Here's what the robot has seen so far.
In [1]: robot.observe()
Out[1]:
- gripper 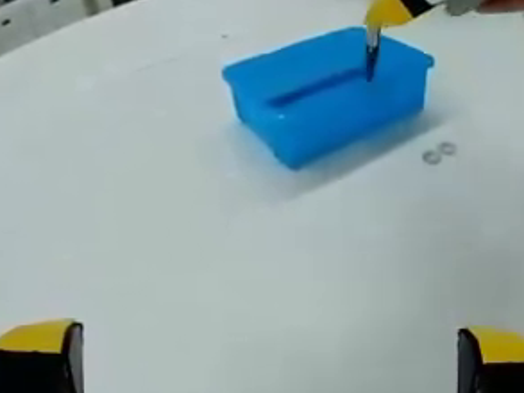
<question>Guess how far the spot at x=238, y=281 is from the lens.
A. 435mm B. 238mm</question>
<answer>B. 238mm</answer>
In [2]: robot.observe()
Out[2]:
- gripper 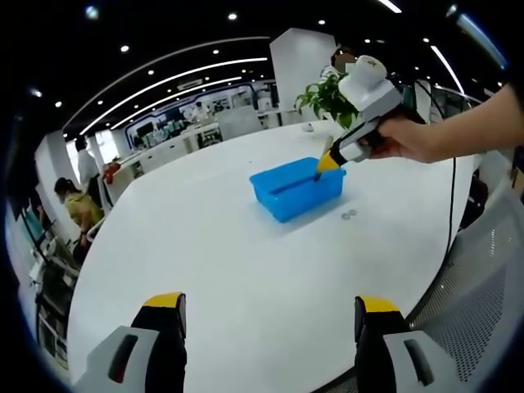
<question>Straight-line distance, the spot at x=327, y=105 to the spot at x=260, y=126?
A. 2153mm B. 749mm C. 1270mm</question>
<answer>C. 1270mm</answer>
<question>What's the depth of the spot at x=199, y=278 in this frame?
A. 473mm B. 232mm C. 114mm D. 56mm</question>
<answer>B. 232mm</answer>
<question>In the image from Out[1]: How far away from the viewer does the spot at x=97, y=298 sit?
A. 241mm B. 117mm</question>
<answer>A. 241mm</answer>
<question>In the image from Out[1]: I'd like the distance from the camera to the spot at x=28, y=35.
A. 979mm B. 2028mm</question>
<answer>B. 2028mm</answer>
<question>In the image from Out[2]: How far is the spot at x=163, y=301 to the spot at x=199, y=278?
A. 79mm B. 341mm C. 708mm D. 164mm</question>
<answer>D. 164mm</answer>
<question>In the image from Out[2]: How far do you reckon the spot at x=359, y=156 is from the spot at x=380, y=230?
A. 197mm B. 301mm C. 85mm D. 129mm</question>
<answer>D. 129mm</answer>
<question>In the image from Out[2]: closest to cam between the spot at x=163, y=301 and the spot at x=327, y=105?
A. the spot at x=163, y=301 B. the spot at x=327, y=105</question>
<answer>A. the spot at x=163, y=301</answer>
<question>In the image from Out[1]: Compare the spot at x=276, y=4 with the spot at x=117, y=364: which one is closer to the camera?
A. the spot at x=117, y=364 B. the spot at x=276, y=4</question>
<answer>A. the spot at x=117, y=364</answer>
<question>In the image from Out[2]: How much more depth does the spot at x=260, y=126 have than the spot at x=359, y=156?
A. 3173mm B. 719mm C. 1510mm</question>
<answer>C. 1510mm</answer>
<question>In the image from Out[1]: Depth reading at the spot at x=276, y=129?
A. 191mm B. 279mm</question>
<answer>B. 279mm</answer>
